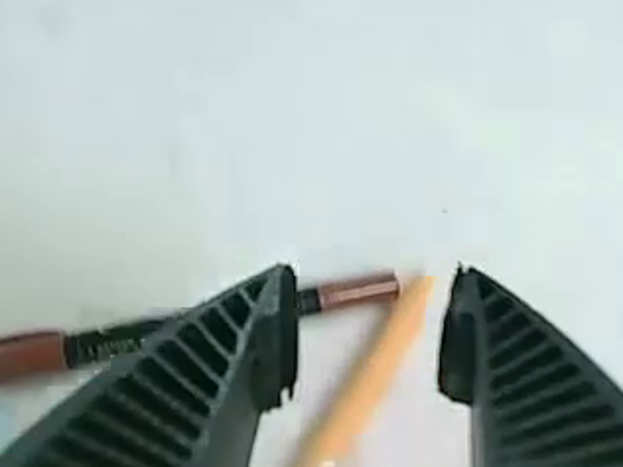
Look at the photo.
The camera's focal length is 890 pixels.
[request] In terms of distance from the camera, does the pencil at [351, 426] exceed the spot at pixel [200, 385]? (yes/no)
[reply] Yes.
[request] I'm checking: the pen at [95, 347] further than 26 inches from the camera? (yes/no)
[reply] No.
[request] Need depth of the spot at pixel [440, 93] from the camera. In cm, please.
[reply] 34.7
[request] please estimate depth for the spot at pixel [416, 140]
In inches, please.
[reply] 13.3
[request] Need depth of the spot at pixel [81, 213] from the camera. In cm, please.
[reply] 32.0
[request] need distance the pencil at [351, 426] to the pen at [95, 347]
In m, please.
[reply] 0.085
